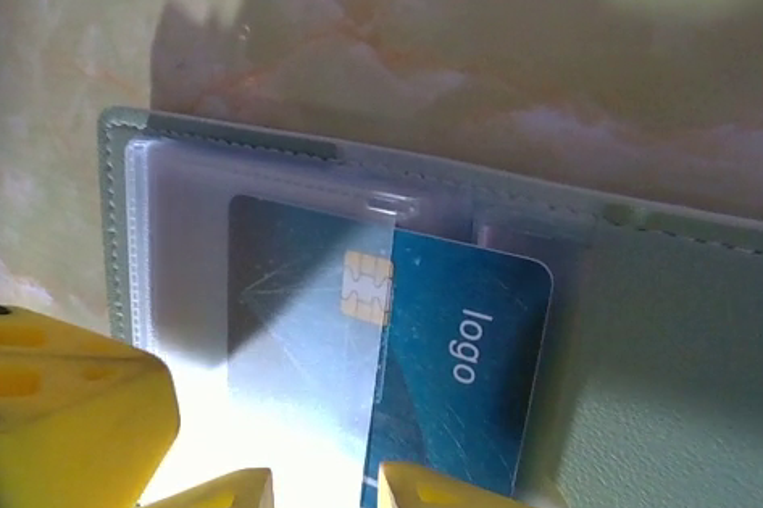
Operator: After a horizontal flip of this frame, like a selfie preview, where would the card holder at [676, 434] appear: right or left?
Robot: left
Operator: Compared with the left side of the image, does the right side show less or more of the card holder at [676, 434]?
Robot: more
